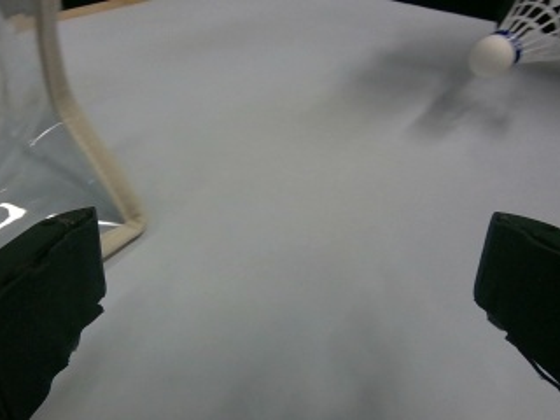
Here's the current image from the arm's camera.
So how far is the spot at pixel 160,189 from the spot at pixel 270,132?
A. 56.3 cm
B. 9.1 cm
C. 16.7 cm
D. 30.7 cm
B

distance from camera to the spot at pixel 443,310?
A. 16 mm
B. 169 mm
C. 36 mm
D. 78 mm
B

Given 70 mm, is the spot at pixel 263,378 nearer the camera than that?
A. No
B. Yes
A

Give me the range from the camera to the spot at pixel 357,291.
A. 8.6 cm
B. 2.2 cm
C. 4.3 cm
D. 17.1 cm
D

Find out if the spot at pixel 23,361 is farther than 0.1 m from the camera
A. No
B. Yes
A

